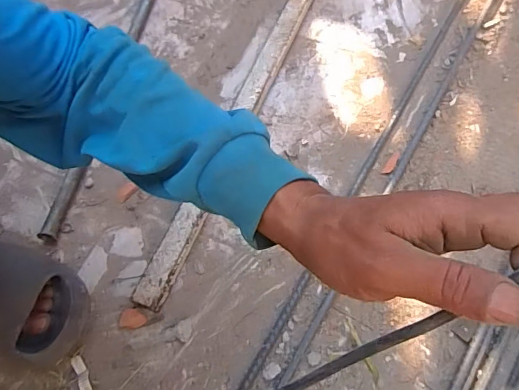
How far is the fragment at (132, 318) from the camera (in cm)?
56.1
